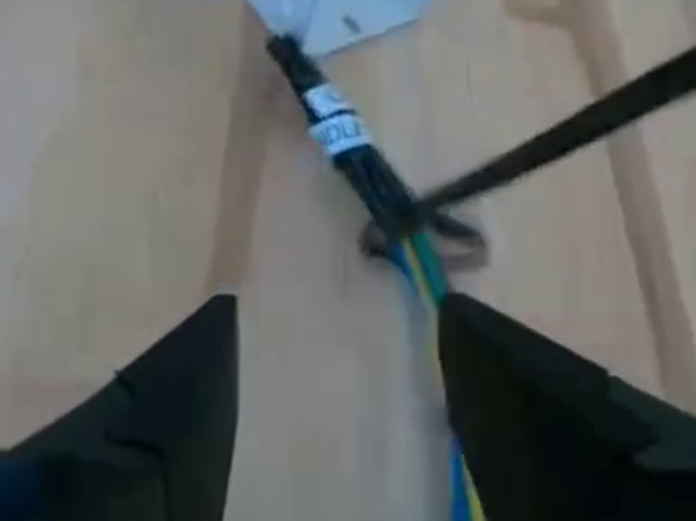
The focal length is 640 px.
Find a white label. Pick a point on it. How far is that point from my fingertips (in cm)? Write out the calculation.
Where the fingertips would meet: pixel (351, 333), depth ≈ 10.9 cm
White label: pixel (341, 134), depth ≈ 16.7 cm
Ahead = object depth - fingertip depth = 16.7 - 10.9 = 5.8 cm
Right of the fingertips ≈ 0.3 cm
Down from the fingertips ≈ -4.2 cm
Straight-line distance = √(ahead² + right² + down²) = √(5.8² + 0.3² + (-4.2)²) = 7.2 cm
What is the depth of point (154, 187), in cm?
16.2
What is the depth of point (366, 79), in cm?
19.4
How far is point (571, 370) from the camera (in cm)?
7.9
